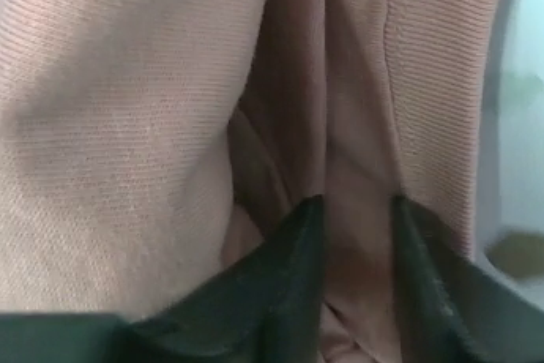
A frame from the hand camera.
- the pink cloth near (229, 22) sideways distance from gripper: Left 2.1 centimetres.
